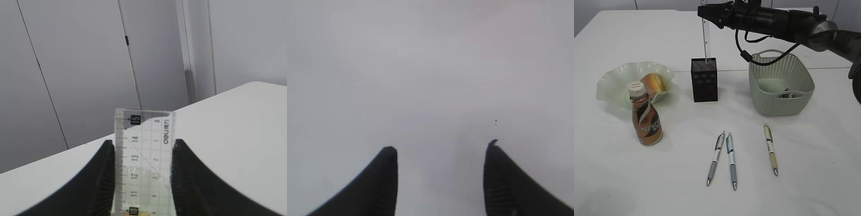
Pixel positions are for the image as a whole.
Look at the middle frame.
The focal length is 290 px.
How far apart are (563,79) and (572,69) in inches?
0.53

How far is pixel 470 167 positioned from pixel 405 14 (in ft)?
0.56

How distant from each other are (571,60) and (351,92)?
22.7 cm

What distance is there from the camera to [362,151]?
30.3cm

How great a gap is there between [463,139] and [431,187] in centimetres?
6.0

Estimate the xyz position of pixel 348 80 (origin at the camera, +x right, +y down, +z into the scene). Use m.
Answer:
(-0.084, -0.028, 0.294)

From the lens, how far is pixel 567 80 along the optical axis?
291 millimetres

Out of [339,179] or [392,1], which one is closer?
[392,1]

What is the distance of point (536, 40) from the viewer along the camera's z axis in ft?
0.94

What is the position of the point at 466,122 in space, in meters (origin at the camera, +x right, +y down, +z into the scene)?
(0.038, 0.015, 0.298)

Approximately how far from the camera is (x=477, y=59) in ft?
0.95

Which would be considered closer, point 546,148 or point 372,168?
point 372,168

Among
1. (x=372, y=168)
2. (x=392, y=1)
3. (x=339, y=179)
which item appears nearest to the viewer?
(x=372, y=168)

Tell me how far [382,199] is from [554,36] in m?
0.26

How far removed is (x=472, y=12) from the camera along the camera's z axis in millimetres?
284

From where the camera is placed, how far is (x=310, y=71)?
0.963 feet

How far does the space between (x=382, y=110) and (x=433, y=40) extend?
3.53 inches

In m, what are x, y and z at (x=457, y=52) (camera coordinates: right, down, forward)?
(0.028, -0.056, 0.289)

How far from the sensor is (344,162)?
0.30 metres

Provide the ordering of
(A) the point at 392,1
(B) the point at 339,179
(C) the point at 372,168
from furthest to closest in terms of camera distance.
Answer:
1. (B) the point at 339,179
2. (A) the point at 392,1
3. (C) the point at 372,168

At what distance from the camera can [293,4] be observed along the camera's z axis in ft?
0.94

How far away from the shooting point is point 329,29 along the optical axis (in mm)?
288

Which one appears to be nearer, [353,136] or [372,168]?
[372,168]
